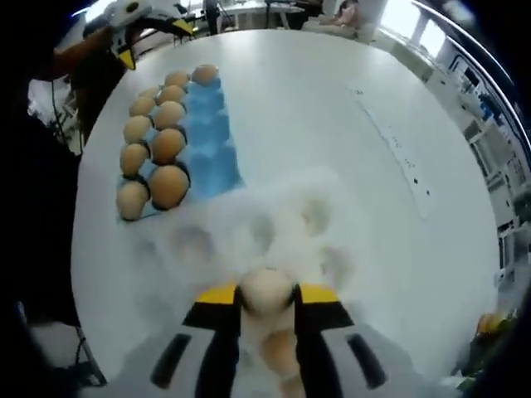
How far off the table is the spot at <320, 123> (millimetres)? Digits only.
0

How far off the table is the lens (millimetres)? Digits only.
160

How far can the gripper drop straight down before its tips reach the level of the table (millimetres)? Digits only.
21

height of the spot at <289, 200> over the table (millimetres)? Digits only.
25

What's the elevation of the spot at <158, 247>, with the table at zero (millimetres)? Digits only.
25

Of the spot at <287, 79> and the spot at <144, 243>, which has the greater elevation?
spot at <144, 243>

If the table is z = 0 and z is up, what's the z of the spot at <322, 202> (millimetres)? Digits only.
21

